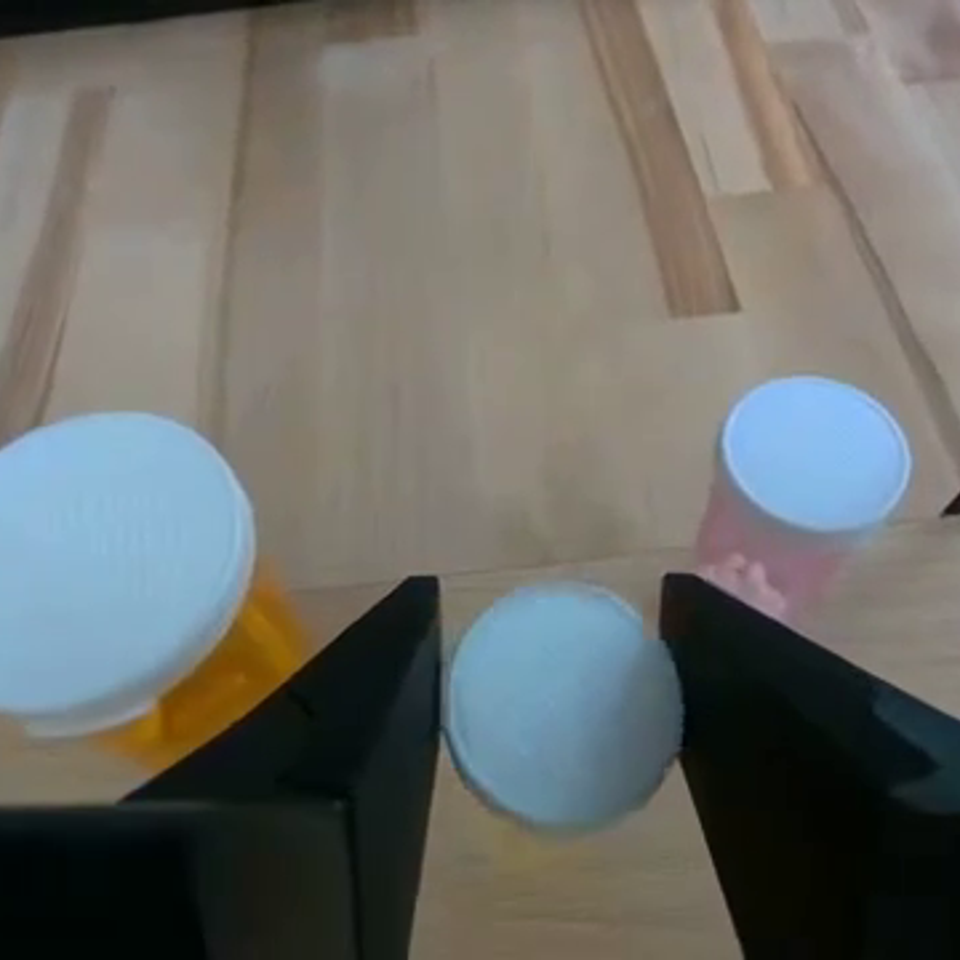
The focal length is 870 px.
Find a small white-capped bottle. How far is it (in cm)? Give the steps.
Pixel: (561, 702)
Edges: (562, 582), (562, 830)
Span in the image = 830 - 582 = 248 px
Real span ≈ 2.6 cm
Distance from the camera = focal length * real span / span in the image = 870 * 2.6 / 248 = 9.1 cm
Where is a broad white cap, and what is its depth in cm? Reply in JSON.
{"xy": [84, 572], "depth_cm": 11.3}
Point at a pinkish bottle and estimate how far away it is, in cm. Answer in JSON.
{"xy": [804, 478], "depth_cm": 12.0}
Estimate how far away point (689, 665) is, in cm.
9.4
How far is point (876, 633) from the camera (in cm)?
17.0
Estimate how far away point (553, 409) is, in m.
0.256
